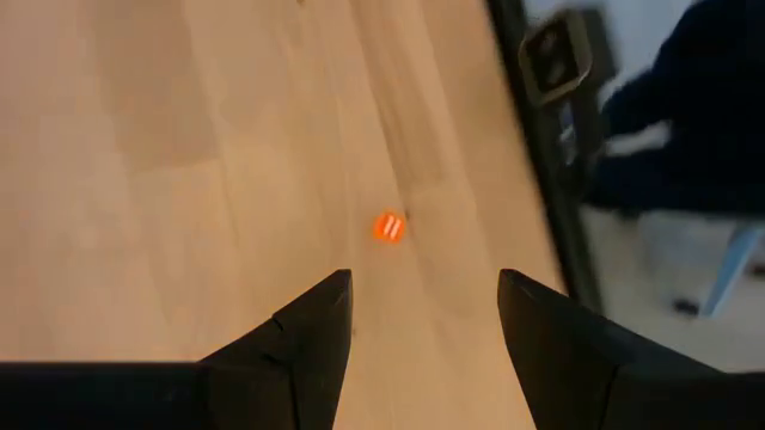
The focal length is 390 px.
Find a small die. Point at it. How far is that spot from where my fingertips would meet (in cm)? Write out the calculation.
Where the fingertips would meet: pixel (421, 287), depth ≈ 11.0 cm
Small die: pixel (389, 227), depth ≈ 23.7 cm
Ahead = object depth - fingertip depth = 23.7 - 11.0 = 12.7 cm
Right of the fingertips ≈ -0.8 cm
Down from the fingertips ≈ -1.4 cm
Distance = √(ahead² + right² + down²) = √(12.7² + (-0.8)² + (-1.4)²) = 12.8 cm
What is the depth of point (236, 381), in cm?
4.3
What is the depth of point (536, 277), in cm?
27.1
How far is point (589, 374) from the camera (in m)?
0.065
